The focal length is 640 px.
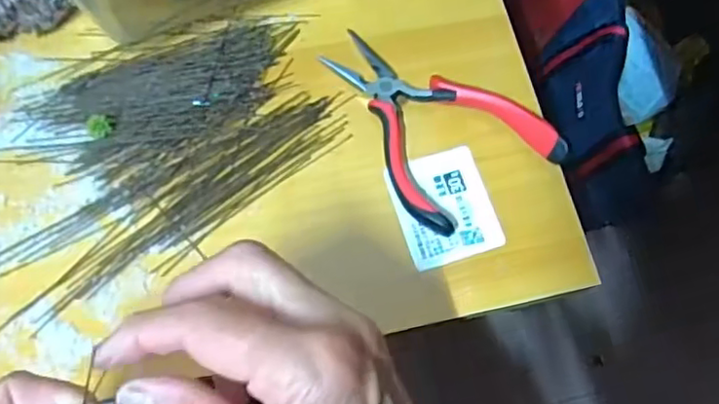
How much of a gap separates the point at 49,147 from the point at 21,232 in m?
0.047

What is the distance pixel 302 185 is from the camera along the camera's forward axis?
1.133 feet

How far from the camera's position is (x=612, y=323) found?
2.619 feet

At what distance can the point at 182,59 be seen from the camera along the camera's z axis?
0.368 meters

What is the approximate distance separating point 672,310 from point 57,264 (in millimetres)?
694

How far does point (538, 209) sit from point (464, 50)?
0.107 meters

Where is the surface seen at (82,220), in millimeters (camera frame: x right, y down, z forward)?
(-141, 9, 341)

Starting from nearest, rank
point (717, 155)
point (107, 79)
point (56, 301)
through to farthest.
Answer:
point (56, 301) → point (107, 79) → point (717, 155)

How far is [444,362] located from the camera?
2.642 feet

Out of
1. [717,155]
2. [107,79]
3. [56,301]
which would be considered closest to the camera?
[56,301]

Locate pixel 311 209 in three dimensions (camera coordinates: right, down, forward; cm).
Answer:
(-2.5, 0.4, 34.1)

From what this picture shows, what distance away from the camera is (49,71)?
37.1 cm

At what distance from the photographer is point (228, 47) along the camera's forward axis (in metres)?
0.369

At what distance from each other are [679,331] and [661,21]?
1.226 ft

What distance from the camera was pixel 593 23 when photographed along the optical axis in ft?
2.310

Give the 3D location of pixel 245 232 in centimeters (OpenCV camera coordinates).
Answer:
(-5.8, 1.5, 33.7)

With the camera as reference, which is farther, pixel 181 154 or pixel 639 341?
pixel 639 341

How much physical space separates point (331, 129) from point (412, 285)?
97 millimetres

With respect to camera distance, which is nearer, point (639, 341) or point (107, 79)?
point (107, 79)

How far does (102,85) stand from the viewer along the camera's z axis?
36.4 cm

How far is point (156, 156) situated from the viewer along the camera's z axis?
35.2cm

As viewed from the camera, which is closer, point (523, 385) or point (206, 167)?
point (206, 167)

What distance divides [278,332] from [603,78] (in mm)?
590
